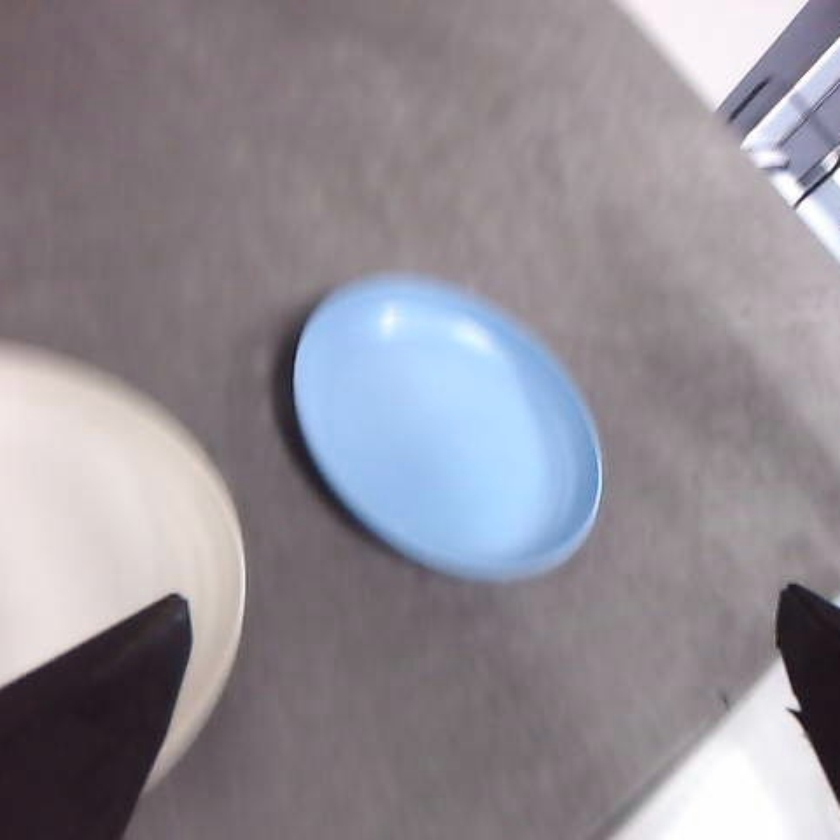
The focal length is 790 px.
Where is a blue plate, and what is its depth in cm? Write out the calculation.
Location: (443, 426)
Edges: (304, 324), (587, 536)
Size in the image = √((587 - 304)² + (536 - 324)²) = 354 px
Actual size ≈ 20.1 cm
Distance = focal length × actual size / size in the image = 790 × 20.1 / 354 = 44.9 cm
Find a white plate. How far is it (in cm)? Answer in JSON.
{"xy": [56, 527], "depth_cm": 33.5}
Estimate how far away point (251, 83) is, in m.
0.57
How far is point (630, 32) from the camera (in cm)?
104.9
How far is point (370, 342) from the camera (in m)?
0.48
